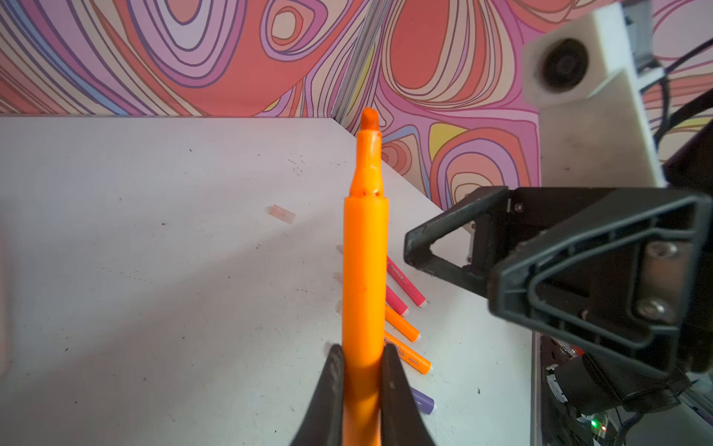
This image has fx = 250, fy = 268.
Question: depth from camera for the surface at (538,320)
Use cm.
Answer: The depth is 8.8 cm.

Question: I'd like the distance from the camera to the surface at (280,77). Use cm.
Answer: It's 60.2 cm away.

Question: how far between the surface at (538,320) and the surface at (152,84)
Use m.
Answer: Best guess: 0.591 m.

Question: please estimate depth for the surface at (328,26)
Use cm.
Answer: Close to 62.0 cm.

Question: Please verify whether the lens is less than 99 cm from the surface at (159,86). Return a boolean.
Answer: True

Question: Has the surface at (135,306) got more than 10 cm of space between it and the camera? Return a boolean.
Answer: True

